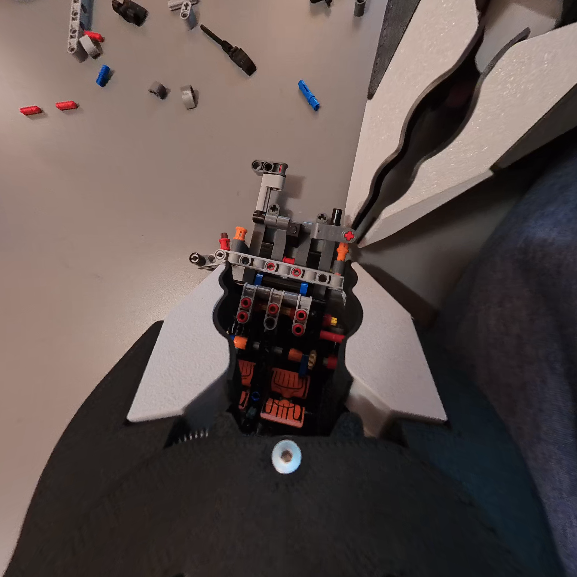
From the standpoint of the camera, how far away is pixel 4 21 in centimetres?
21.4

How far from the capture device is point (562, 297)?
90mm

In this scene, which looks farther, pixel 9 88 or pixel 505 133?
pixel 9 88

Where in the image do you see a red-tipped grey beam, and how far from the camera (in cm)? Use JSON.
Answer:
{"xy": [334, 232], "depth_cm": 12.4}

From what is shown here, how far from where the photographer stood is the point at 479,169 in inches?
3.87

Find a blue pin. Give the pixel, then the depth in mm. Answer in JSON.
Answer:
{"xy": [308, 95], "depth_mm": 177}

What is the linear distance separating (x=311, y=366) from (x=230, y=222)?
117mm

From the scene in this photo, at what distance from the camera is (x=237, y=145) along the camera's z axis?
0.18 meters

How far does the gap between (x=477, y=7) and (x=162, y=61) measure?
0.22 metres

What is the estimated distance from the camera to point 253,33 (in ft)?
0.63

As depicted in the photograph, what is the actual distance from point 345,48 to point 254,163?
4.77 inches

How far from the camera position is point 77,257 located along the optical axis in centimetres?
18.8

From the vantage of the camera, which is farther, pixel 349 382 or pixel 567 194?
pixel 567 194

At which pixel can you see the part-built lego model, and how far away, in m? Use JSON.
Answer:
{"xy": [281, 312], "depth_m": 0.141}

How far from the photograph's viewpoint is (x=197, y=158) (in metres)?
0.19

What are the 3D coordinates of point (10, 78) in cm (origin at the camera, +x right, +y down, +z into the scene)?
(-23.9, -18.0, 20.8)

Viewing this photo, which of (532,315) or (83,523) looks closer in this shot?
(83,523)

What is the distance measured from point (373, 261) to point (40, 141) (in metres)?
0.28

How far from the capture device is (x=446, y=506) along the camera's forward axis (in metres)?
0.04

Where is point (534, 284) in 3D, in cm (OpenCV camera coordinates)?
(10.2, -0.2, 10.1)
